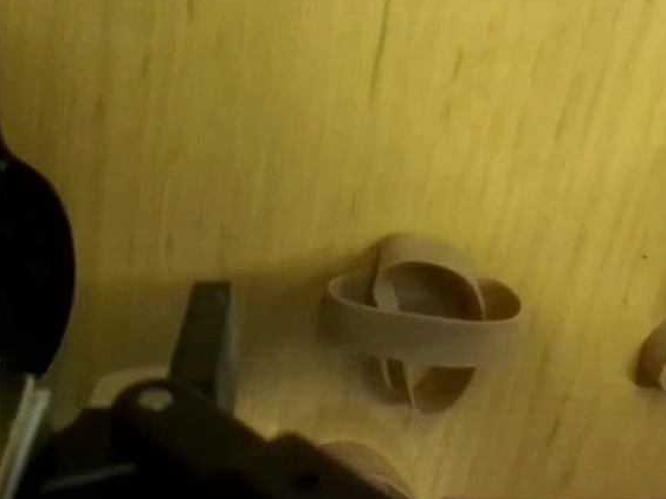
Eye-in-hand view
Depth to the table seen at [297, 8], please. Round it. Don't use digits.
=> Eight inches
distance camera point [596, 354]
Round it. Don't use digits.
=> Ten inches
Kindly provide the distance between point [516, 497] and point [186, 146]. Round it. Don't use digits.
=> Six inches
